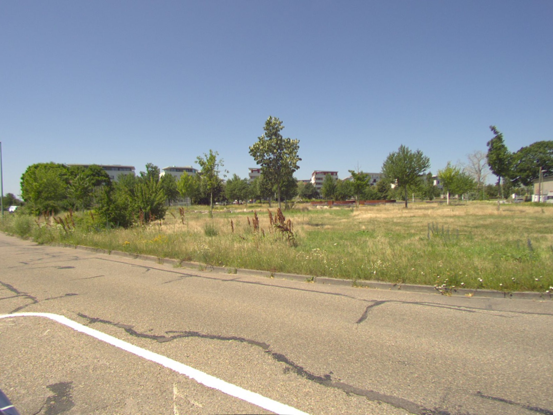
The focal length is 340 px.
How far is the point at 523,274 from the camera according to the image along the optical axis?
6.19 meters

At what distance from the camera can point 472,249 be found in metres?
9.19

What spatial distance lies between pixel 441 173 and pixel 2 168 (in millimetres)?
57662

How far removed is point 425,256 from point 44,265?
10.2m

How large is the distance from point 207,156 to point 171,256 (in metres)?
20.8

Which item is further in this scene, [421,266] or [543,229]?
[543,229]

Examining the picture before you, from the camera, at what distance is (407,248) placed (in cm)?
901

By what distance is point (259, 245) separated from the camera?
1008 centimetres

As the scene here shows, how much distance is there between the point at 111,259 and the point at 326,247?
22.5 ft

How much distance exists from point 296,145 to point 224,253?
34.1 feet

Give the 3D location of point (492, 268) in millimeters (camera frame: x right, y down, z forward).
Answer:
(4131, 1145, 6954)

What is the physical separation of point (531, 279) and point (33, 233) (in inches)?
799

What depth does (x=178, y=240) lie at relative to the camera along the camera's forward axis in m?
12.2

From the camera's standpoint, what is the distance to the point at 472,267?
24.1ft

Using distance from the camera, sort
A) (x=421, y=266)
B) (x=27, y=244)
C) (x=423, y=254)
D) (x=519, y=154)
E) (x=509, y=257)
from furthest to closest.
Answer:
(x=519, y=154)
(x=27, y=244)
(x=423, y=254)
(x=509, y=257)
(x=421, y=266)

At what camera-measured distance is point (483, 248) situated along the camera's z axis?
9.32 meters

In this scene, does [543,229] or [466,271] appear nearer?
[466,271]

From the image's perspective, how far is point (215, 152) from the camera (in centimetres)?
2941

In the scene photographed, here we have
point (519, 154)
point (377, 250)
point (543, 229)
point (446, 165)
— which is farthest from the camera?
point (446, 165)

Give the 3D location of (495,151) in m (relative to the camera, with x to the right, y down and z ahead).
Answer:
(16.55, -4.11, 27.46)

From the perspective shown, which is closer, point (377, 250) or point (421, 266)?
point (421, 266)

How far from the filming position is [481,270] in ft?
20.8

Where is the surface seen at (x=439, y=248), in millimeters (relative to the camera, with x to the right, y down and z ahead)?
(4436, 1101, 9779)
